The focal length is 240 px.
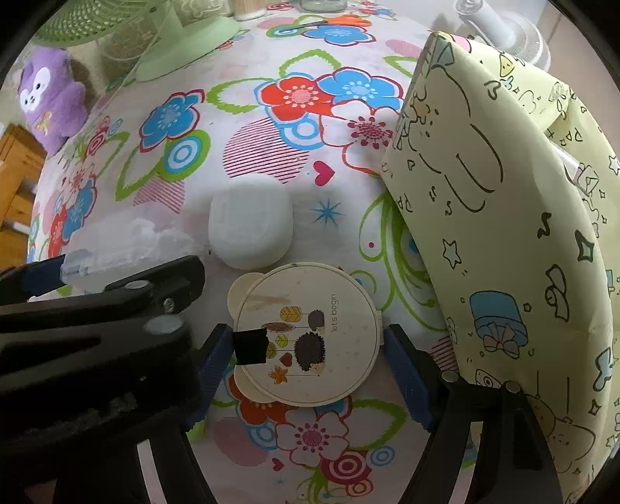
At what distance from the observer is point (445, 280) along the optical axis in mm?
96

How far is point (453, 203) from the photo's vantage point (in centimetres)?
7.2

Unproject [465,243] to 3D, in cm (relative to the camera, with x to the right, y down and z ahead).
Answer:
(5.7, -0.8, 7.3)

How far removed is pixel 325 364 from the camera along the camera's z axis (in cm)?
10.7

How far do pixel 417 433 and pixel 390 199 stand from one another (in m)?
0.142

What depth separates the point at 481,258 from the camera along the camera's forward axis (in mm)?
66

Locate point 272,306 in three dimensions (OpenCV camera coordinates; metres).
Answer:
(-0.018, 0.020, 0.116)

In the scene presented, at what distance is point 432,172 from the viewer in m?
0.077

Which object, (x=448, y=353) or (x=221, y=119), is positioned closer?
(x=448, y=353)

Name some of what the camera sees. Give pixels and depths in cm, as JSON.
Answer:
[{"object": "white case", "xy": [250, 229], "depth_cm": 11.5}, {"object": "pale green cartoon-print box", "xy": [503, 232], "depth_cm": 5.1}, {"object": "round cream compact", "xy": [310, 337], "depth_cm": 11.1}]

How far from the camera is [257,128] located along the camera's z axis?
152mm

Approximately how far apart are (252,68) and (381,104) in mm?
135

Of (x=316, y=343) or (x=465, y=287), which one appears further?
(x=316, y=343)

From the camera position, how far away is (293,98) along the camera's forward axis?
15.7 cm

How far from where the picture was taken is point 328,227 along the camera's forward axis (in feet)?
0.435

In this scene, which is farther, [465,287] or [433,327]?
[433,327]

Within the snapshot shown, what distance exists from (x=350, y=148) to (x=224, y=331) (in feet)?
0.435

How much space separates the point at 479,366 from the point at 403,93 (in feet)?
0.675
